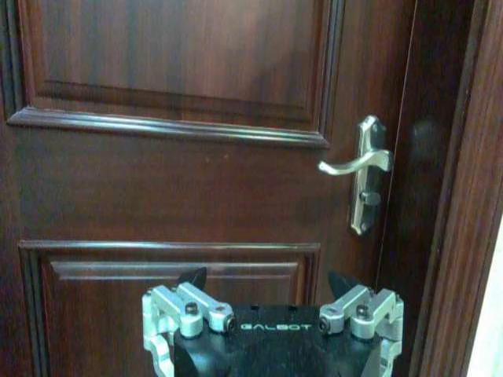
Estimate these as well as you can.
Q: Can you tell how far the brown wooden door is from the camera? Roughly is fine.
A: 381 millimeters
